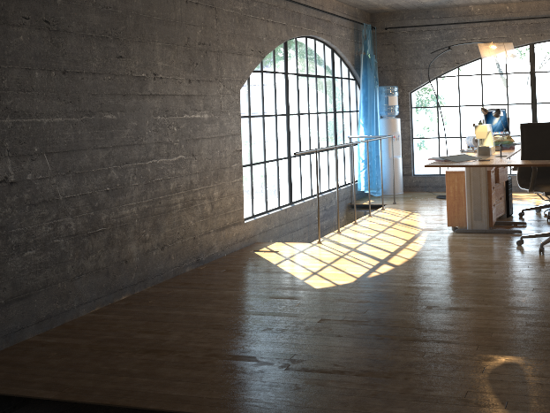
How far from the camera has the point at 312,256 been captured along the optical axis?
21.0 feet

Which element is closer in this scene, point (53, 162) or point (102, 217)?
point (53, 162)

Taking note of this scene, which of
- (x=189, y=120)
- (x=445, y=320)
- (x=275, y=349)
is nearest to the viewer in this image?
(x=275, y=349)

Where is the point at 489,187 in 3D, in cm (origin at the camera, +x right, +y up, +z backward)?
(197, 17, -708)

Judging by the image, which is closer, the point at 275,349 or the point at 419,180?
the point at 275,349

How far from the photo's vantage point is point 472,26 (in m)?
10.2

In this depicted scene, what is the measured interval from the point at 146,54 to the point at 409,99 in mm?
5875

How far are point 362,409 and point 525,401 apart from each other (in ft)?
2.14

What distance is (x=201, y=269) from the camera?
6149 mm

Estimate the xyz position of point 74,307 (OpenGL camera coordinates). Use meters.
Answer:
(-1.18, -0.58, -4.86)

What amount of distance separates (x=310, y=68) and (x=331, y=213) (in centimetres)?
2212

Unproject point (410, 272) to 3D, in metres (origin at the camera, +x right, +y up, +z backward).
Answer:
(0.97, -0.47, -5.63)

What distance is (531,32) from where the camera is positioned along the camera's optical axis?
9875 millimetres

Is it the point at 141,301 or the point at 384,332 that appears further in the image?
the point at 141,301

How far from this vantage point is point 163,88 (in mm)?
5692

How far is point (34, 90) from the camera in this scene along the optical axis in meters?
4.44

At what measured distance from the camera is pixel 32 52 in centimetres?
440

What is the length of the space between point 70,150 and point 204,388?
1.87m

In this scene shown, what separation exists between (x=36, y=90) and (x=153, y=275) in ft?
5.62

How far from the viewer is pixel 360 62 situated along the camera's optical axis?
33.6 feet

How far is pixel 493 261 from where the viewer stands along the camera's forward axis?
587 centimetres

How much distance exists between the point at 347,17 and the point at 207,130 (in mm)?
4099

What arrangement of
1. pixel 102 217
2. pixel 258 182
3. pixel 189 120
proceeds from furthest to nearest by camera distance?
pixel 258 182 > pixel 189 120 > pixel 102 217
